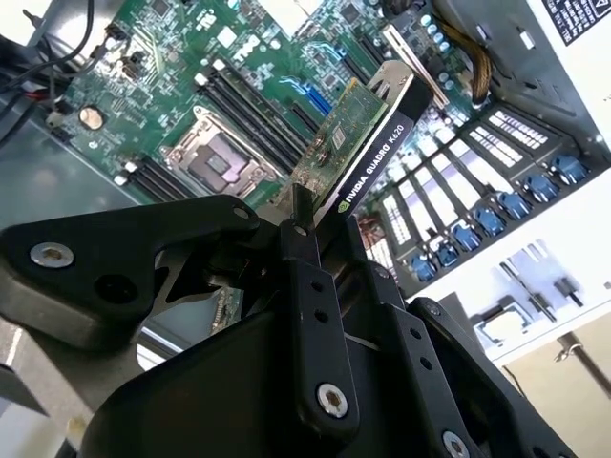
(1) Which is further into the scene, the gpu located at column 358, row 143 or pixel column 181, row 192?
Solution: pixel column 181, row 192
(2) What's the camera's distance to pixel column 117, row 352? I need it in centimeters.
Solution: 6.7
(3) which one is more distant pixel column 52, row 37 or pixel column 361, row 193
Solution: pixel column 52, row 37
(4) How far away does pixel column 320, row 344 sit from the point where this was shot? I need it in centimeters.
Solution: 7.3
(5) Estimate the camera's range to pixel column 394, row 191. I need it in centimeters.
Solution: 38.4
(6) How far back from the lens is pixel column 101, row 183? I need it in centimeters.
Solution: 37.5
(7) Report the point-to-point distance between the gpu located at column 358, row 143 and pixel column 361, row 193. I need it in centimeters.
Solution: 1.7
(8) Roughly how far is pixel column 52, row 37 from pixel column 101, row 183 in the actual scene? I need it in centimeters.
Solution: 13.4
